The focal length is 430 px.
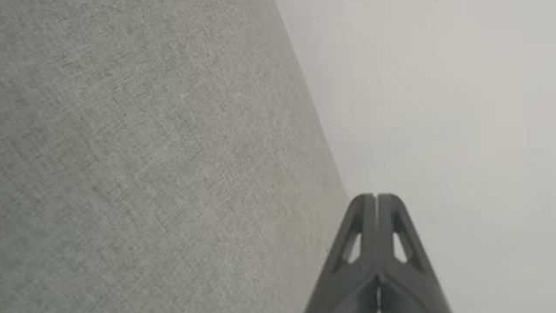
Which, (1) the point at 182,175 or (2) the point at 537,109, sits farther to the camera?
(2) the point at 537,109

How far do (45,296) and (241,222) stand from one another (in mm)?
117

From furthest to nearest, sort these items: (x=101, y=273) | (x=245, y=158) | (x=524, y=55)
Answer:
1. (x=524, y=55)
2. (x=245, y=158)
3. (x=101, y=273)

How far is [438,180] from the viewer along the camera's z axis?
64.5cm

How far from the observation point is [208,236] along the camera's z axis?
0.803 ft

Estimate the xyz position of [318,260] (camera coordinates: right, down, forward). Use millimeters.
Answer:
(33, 84, 354)

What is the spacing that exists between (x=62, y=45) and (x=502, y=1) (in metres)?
0.478

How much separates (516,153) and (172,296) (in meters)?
0.532

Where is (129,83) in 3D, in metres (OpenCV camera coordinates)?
(-0.068, -0.035, 0.219)

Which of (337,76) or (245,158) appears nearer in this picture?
(245,158)

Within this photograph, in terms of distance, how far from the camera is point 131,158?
21.1 centimetres

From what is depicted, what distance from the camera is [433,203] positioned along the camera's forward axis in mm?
673

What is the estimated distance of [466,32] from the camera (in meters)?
0.510

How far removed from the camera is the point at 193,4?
279 millimetres

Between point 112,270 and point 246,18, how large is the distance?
0.218 metres

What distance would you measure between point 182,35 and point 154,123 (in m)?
0.064

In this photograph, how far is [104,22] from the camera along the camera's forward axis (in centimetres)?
21.3

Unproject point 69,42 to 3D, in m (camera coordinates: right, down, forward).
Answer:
(-0.083, -0.047, 0.195)

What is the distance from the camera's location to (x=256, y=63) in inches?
13.20

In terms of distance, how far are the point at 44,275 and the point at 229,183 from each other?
0.371 ft

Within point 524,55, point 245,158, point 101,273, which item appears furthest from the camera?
point 524,55

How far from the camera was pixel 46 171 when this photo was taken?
0.582 ft

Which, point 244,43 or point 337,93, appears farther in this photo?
point 337,93
